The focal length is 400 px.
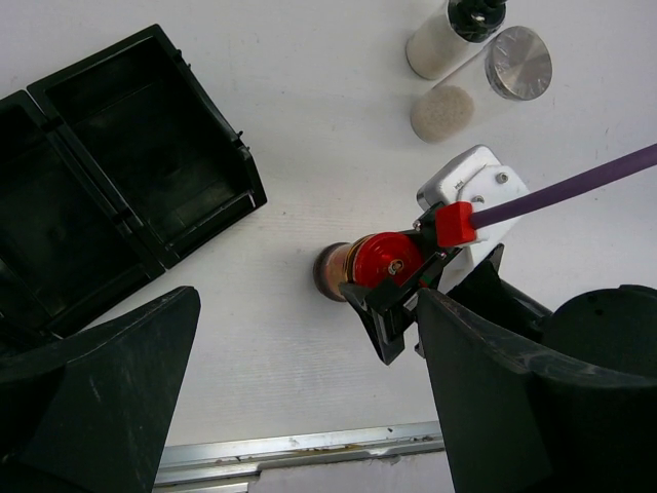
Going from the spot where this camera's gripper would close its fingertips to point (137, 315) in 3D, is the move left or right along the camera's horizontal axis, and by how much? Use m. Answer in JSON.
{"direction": "left", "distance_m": 0.045}

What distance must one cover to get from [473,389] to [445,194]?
0.120 metres

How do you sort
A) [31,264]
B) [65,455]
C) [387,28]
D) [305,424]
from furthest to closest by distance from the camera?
[387,28] > [305,424] > [31,264] > [65,455]

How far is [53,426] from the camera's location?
0.236 ft

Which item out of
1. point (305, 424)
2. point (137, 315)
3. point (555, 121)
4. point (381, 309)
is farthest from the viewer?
point (555, 121)

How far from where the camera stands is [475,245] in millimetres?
205

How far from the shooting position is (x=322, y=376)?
1.493 feet

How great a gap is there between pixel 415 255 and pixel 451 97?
0.195 m

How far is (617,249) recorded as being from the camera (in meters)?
0.602

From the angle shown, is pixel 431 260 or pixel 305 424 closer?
pixel 431 260

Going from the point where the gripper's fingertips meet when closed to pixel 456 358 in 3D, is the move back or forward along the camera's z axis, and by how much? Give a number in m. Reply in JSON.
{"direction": "back", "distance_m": 0.042}

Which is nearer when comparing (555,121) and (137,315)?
(137,315)

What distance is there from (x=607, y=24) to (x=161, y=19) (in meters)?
0.653

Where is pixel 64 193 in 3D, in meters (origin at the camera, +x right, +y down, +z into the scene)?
(-0.246, -0.054, 0.382)

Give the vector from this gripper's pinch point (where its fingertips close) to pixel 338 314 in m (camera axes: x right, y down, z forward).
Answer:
(0.025, 0.057, 0.315)

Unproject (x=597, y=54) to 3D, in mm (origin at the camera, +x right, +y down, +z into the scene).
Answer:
(425, -300, 611)

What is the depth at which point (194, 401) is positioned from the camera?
0.413m

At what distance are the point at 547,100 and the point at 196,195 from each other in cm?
50.8

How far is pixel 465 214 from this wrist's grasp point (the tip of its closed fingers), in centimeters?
9.2

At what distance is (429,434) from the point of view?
0.494 meters

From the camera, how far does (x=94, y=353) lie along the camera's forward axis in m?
0.085

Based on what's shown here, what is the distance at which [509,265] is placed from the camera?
21.28 inches

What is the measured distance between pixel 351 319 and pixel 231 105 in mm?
276

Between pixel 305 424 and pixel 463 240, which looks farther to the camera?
pixel 305 424

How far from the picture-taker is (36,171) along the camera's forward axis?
1.234 feet

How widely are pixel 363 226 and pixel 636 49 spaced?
56.0cm

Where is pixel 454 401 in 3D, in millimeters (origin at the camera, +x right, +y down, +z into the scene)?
(36, 41, 109)
